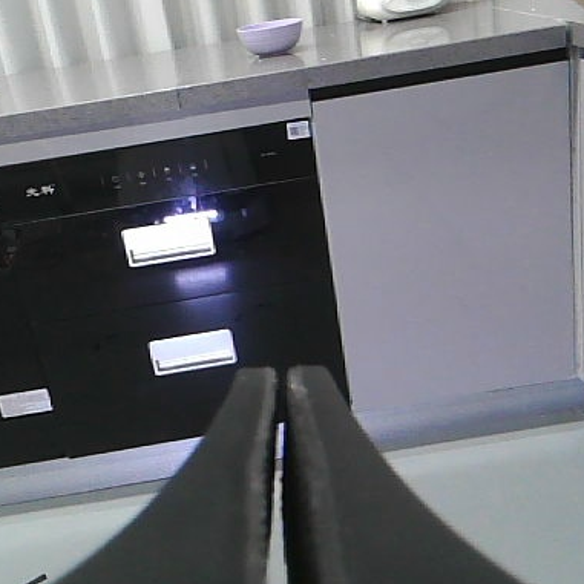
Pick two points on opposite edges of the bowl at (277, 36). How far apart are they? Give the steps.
Real span ≈ 11.3 cm
Edge pixels: (242, 42), (300, 33)
Span in pixels = sqrt((300 - 242)^2 + (42 - 33)^2) = 59 px
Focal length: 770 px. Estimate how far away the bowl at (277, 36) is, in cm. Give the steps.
Depth = focal length * real span / span in pixels = 770 * 11.3 / 59 = 147.5 cm
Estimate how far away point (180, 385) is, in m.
1.558
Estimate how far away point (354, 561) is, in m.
0.069
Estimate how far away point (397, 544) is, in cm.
7.3
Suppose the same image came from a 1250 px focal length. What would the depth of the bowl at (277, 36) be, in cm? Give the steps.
Depth = focal length * real span / span in pixels = 1250 * 11.3 / 59 = 239.4 cm
